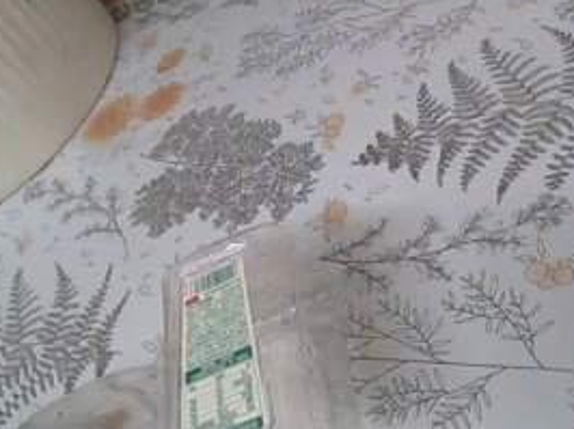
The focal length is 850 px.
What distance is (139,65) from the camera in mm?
566

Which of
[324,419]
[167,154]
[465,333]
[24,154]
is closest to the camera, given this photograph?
[324,419]

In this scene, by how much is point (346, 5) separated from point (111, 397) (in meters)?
0.27

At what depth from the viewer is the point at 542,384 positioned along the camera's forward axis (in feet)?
0.95

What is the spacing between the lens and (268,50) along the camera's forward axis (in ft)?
1.63

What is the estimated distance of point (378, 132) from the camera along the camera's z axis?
0.41 m

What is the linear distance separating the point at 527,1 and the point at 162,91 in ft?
0.77

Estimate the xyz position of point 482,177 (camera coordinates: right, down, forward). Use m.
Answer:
(0.083, -0.016, 0.355)

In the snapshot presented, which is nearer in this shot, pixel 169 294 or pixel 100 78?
pixel 169 294

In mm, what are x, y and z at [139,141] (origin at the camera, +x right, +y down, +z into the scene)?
(-88, -45, 510)

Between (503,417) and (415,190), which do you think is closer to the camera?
(503,417)

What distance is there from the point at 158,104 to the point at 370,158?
17.7 cm

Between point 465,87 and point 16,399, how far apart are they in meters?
0.27

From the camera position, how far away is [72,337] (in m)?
0.43

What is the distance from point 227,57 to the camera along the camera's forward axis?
51.6 cm

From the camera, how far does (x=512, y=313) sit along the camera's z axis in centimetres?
31.1

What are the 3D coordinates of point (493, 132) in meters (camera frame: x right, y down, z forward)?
(0.091, -0.036, 0.367)

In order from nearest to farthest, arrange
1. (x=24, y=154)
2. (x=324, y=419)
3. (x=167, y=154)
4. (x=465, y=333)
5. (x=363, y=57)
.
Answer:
(x=324, y=419), (x=465, y=333), (x=363, y=57), (x=167, y=154), (x=24, y=154)

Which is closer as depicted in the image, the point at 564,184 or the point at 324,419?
the point at 324,419

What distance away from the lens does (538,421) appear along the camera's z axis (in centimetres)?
28.2

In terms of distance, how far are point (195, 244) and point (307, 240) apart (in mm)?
68

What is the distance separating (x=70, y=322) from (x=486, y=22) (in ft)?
0.85

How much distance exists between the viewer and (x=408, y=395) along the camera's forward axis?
314mm
